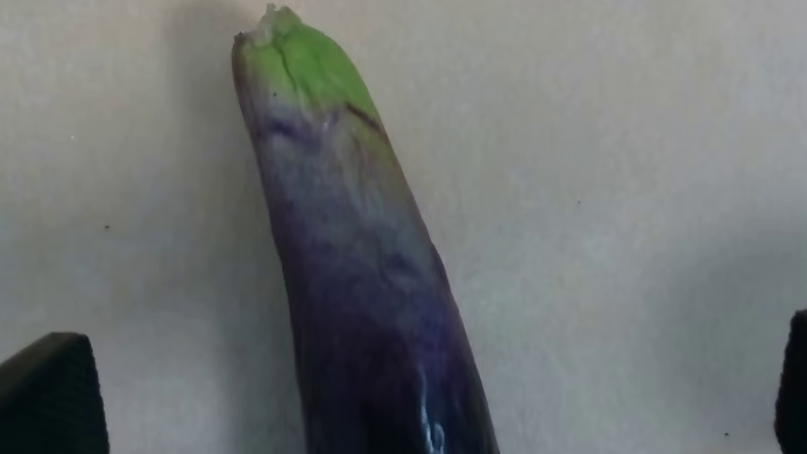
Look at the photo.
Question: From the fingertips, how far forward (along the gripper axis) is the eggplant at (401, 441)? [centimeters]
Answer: 3.0 centimeters or so.

